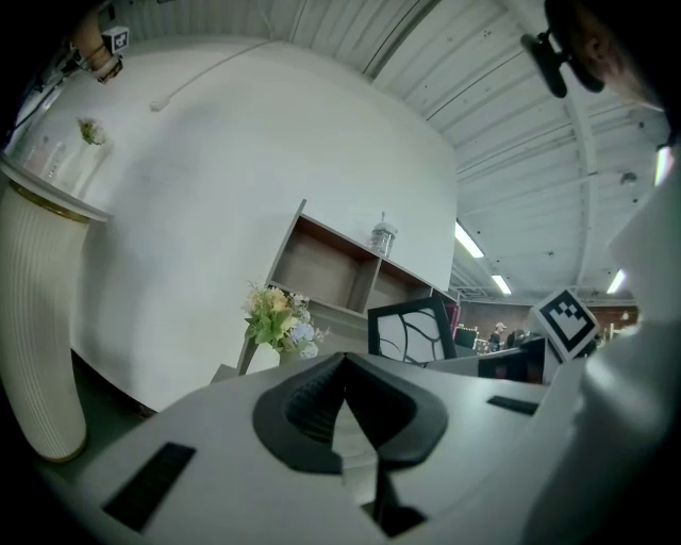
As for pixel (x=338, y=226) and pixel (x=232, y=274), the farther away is pixel (x=338, y=226).
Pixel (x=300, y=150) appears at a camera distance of 58.5 centimetres.
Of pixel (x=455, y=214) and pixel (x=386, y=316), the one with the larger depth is pixel (x=455, y=214).
